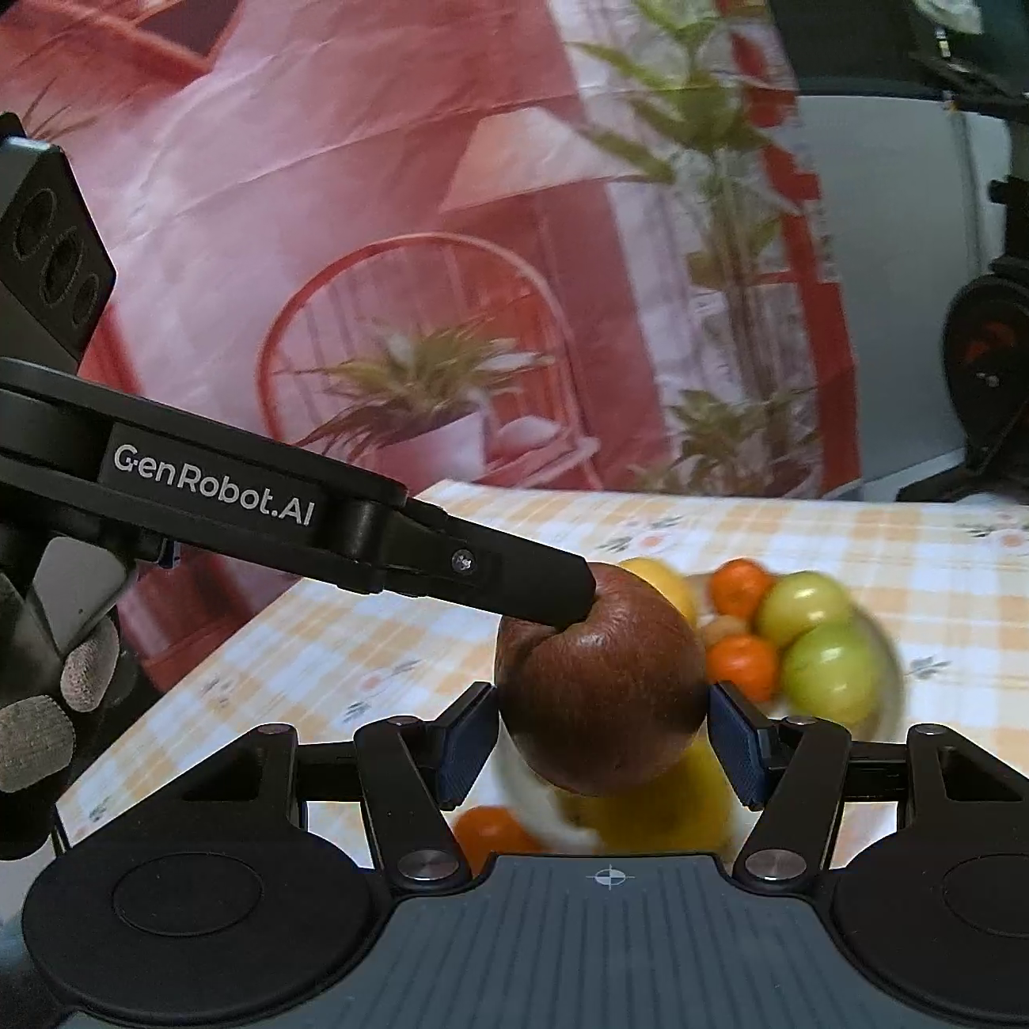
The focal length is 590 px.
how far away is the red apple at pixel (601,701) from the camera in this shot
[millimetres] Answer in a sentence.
The camera is 122 mm from the red apple at pixel (601,701).
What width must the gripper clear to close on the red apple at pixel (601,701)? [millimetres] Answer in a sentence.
That'd be about 49 mm.
